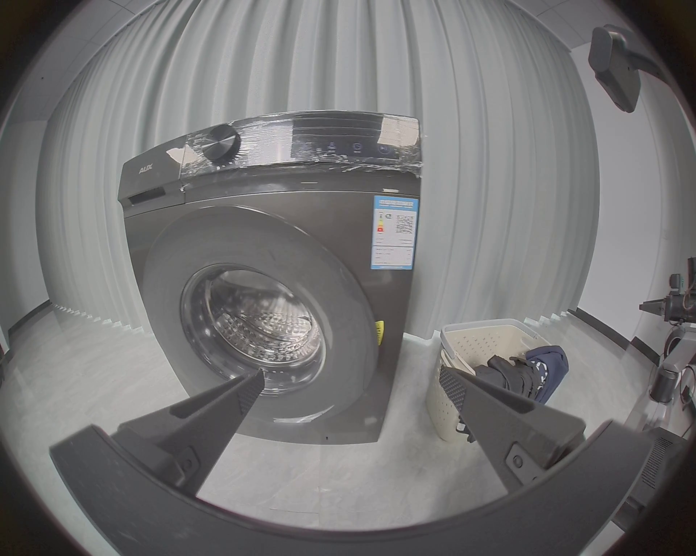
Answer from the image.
* **distance camera to the spot at pixel x=476, y=141:** 66.8 cm
* **distance camera to the spot at pixel x=250, y=132:** 20.9 cm
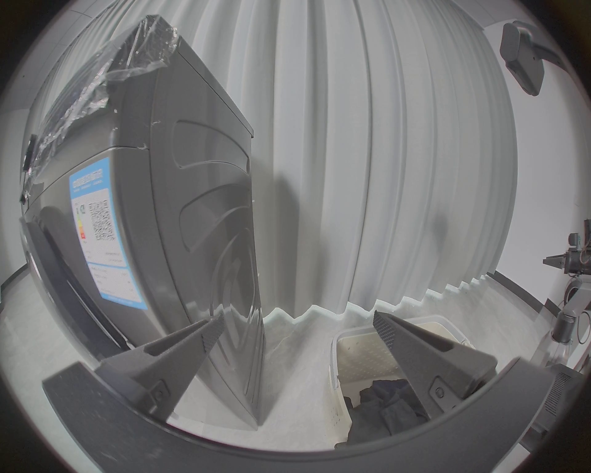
* **distance camera to the spot at pixel x=383, y=266:** 69.7 cm
* **distance camera to the spot at pixel x=388, y=174:** 58.9 cm
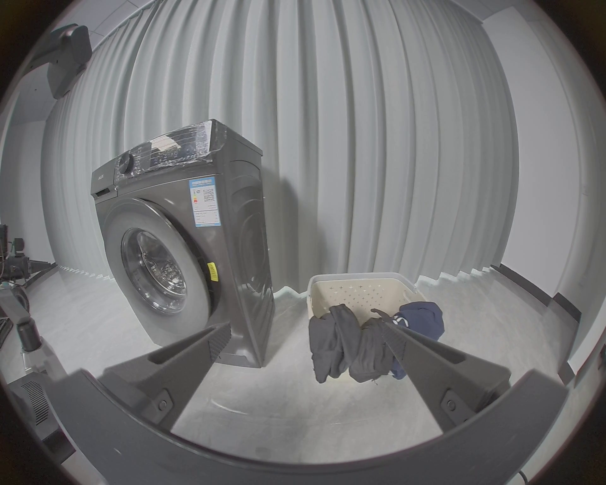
* **distance camera to the spot at pixel x=269, y=267:** 77.1 cm
* **distance camera to the spot at pixel x=311, y=100:** 68.7 cm
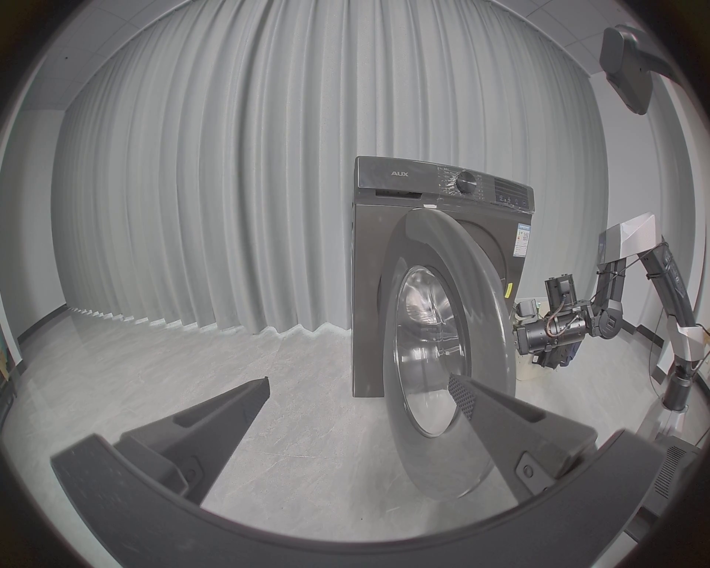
* **distance camera to the spot at pixel x=266, y=251:** 96.7 cm
* **distance camera to the spot at pixel x=325, y=329:** 119.3 cm
